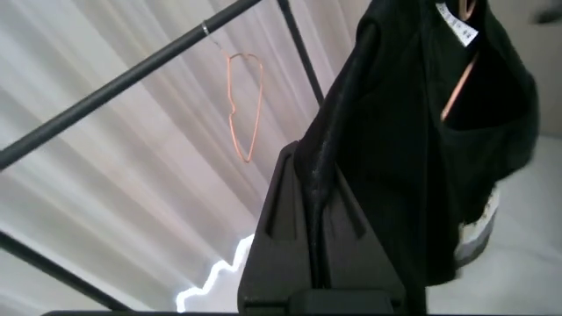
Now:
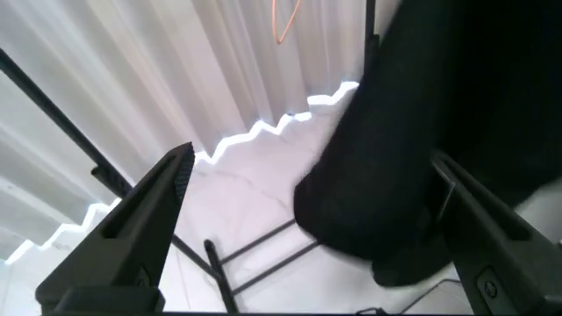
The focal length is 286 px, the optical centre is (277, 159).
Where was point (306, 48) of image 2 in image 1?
[281, 126]
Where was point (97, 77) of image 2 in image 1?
[98, 211]
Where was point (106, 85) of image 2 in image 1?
[108, 215]
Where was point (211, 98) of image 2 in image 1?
[207, 196]
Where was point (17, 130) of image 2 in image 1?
[29, 284]
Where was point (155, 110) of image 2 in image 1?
[158, 223]
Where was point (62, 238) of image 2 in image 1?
out of view
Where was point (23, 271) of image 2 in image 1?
out of view
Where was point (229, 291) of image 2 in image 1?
out of view
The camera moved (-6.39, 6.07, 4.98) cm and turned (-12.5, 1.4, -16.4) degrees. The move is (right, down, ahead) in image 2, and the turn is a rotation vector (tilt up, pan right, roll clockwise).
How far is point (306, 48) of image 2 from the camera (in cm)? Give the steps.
Match in image 1: (281, 126)
Lens distortion: small
Without the rotation = (281, 126) rotated by (12.5, -1.4, 16.4) degrees = (293, 63)
Disparity in y = 63 − 48 = 15 px
Pixels from centre = 63 − 159 = -96 px
Depth = (focal length × move down − pixels from centre × move ahead) / disparity = (286 × 6.07 − (-96) × 4.98) / 15 = (1736.02 − (-478.08)) / 15 = 2214.1 / 15 = 147.6 cm
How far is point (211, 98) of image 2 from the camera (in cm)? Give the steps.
Match in image 1: (207, 196)
Lens distortion: small
Without the rotation = (207, 196) rotated by (12.5, -1.4, 16.4) degrees = (201, 112)
Disparity in y = 112 − 98 = 14 px
Pixels from centre = 112 − 159 = -47 px
Depth = (focal length × move down − pixels from centre × move ahead) / disparity = (286 × 6.07 − (-47) × 4.98) / 14 = (1736.02 − (-234.06)) / 14 = 1970.08 / 14 = 140.7 cm
